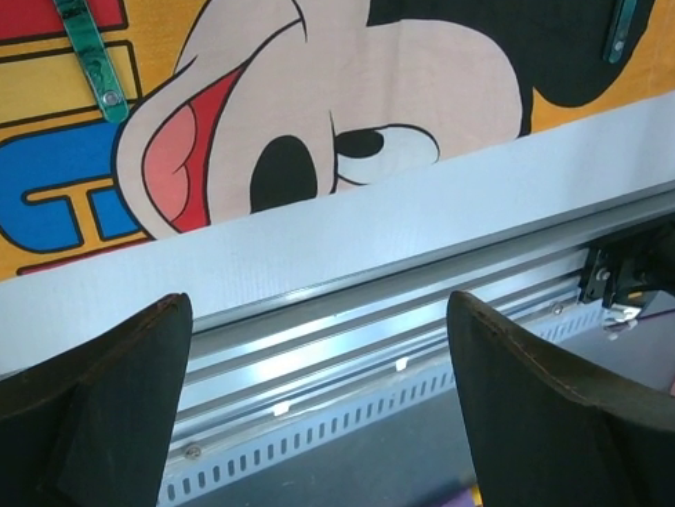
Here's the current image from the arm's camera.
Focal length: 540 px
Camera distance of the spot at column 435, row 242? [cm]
Roughly 39.1 centimeters from the viewpoint.
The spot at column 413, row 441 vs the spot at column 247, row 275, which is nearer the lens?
The spot at column 247, row 275, by the look of it.
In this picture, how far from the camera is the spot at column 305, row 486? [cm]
The depth is 45.5 centimeters.
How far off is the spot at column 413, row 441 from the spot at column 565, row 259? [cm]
Around 21.6 centimeters.
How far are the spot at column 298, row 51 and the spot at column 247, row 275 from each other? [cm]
Straight line: 13.1 centimeters.
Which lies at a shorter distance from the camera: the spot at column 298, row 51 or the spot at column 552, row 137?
The spot at column 298, row 51 is nearer.
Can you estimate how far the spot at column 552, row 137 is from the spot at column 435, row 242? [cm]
Approximately 11.7 centimeters.
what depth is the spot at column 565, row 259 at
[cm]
Maybe 49.2 centimeters.
